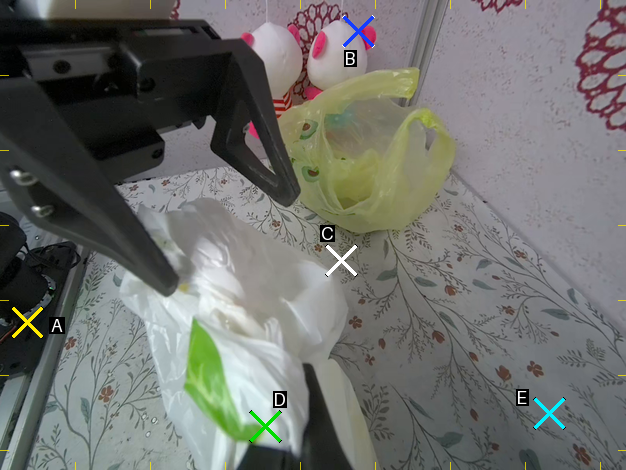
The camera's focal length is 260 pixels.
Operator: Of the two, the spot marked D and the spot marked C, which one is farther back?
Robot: spot marked C
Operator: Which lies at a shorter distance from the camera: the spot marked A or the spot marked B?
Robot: spot marked A
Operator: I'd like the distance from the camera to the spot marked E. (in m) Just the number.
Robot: 0.313
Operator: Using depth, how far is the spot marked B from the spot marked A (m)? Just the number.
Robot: 0.678
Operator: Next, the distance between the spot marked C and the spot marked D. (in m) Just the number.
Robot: 0.366
